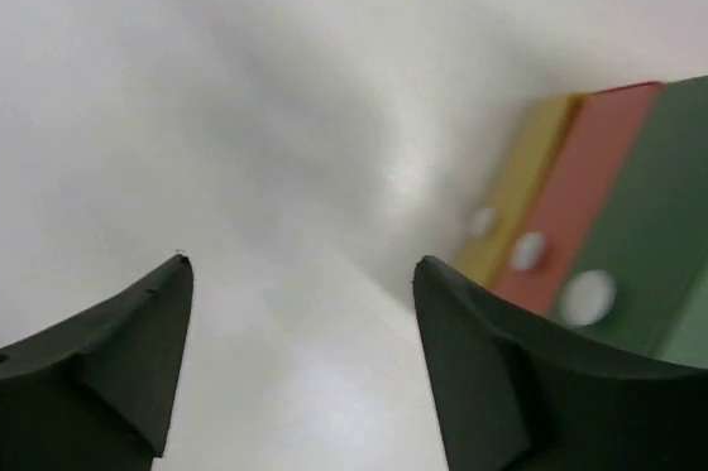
The gap from the gripper tips to the green drawer at pixel 647,238 is around 0.131 metres.
